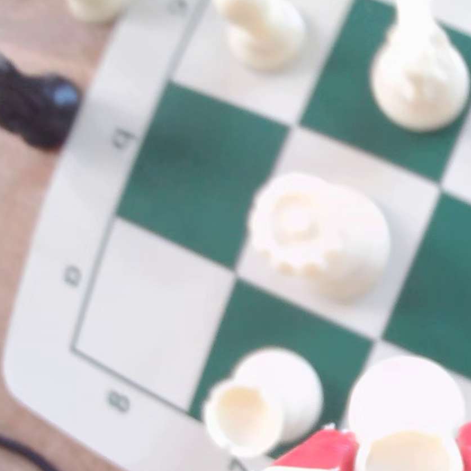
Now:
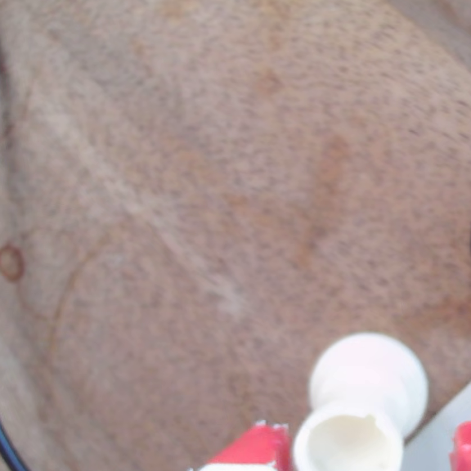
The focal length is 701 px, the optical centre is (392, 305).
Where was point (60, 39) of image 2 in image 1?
out of view
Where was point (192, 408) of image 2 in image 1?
out of view
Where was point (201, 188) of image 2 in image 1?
out of view
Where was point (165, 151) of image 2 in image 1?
out of view
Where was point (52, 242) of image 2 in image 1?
out of view
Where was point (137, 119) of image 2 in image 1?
out of view
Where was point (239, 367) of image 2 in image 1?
out of view
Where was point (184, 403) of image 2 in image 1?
out of view
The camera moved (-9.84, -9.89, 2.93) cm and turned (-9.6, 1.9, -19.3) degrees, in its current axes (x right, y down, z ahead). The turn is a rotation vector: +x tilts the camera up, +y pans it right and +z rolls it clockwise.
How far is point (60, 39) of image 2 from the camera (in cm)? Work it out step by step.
Match in image 1: out of view, so can't triangulate
Depth ≈ 12.5 cm
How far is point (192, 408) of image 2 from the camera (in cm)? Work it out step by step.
Match in image 1: out of view, so can't triangulate
Depth ≈ 13.6 cm
